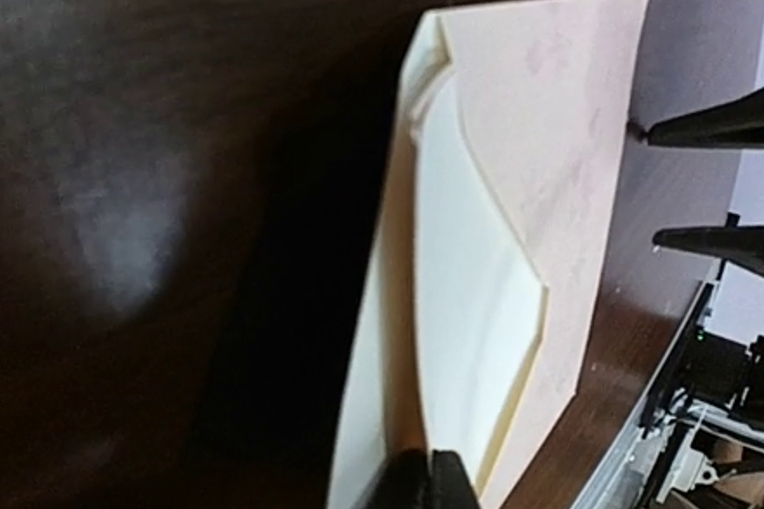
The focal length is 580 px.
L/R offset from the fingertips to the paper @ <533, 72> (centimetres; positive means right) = 2.1
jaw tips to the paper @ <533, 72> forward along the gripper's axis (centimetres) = 5.3
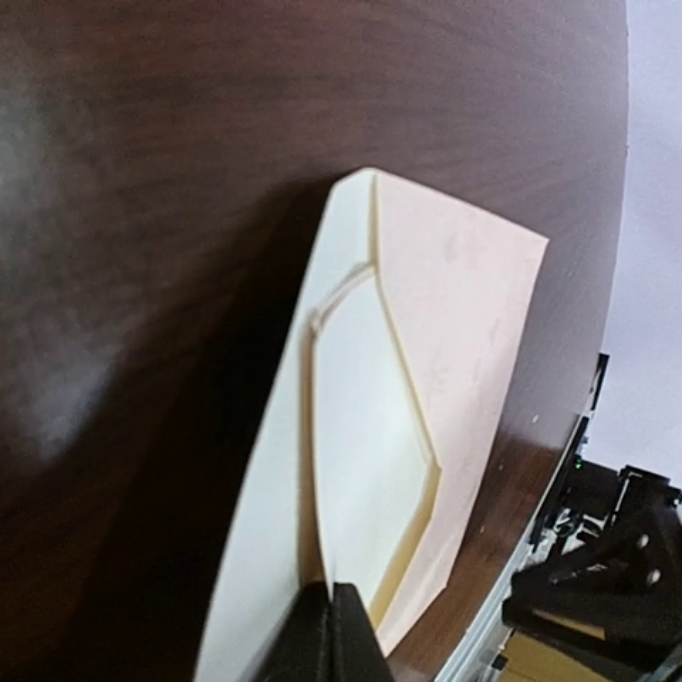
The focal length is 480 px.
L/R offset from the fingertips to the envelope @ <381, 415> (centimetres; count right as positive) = 1.0
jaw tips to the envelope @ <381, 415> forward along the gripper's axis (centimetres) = 2.1
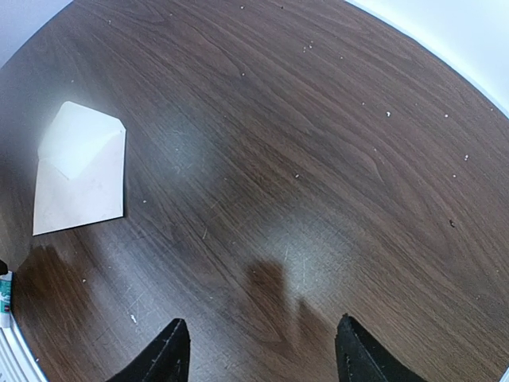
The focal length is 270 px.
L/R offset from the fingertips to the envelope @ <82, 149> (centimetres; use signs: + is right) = -23.5
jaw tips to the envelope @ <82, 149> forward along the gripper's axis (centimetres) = 23.5
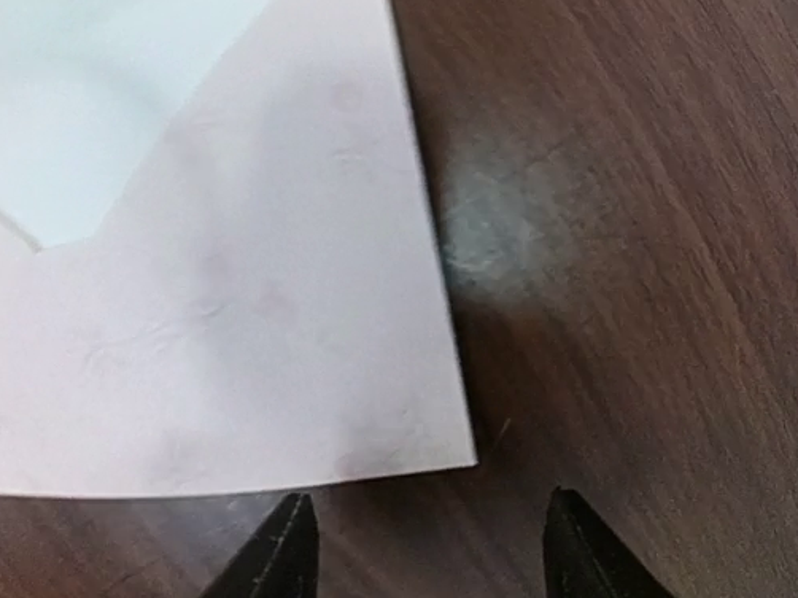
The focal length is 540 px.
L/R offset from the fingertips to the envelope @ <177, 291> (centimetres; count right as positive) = -5.5
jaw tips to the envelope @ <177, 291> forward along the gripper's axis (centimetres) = 3.1
